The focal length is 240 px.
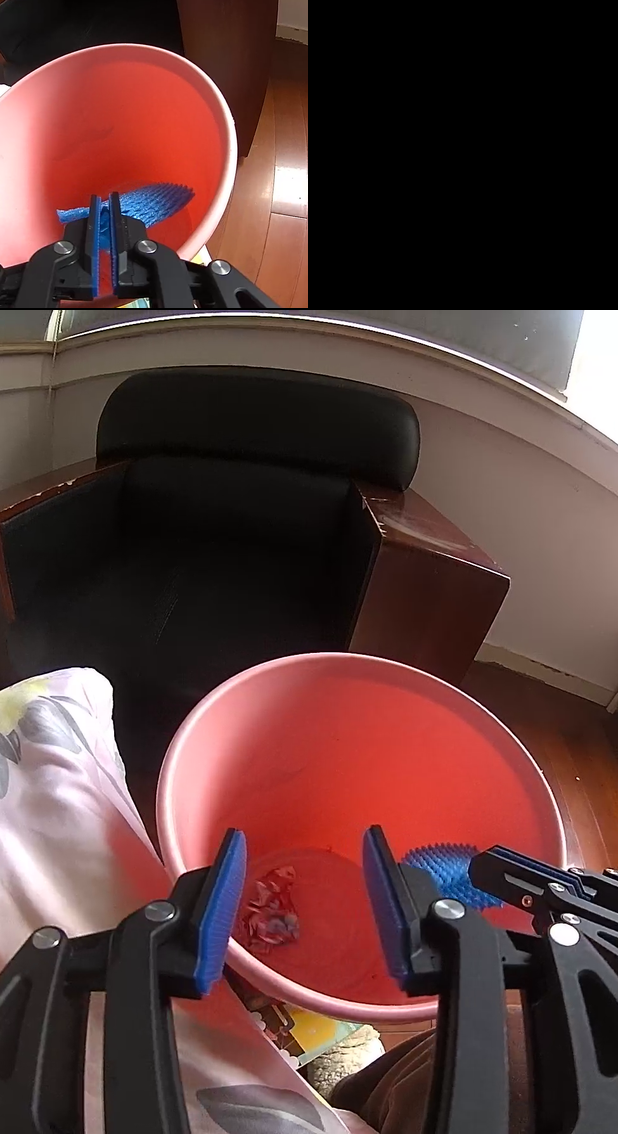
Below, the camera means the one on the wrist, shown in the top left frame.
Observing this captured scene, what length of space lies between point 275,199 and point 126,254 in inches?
25.50

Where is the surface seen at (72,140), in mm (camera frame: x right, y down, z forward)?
(-101, -16, 287)

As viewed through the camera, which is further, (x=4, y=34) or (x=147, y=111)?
(x=4, y=34)

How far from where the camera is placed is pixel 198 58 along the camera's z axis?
17.29 inches

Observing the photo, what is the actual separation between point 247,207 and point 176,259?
606 millimetres

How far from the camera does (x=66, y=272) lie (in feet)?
0.229

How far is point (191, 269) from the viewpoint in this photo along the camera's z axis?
8.0cm

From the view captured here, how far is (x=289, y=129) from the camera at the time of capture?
0.722 m

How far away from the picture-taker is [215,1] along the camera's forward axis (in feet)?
1.070

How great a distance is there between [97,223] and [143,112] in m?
0.179

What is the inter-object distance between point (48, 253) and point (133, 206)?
0.259 ft

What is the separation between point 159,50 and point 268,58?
12.39 inches

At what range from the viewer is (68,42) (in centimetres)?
57.1

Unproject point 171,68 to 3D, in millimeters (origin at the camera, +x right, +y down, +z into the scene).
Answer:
(16, -70, 189)

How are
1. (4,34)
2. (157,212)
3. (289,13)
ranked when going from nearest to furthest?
1. (157,212)
2. (4,34)
3. (289,13)

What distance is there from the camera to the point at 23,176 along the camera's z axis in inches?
9.46

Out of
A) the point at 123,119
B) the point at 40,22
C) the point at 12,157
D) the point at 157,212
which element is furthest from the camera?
the point at 40,22

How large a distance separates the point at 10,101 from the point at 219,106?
195mm

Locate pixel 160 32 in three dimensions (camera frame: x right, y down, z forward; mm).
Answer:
(26, -288, 522)

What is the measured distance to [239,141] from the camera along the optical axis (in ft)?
2.070

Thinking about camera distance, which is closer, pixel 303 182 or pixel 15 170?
pixel 15 170

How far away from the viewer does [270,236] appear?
559mm

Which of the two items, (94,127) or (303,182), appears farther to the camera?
(303,182)
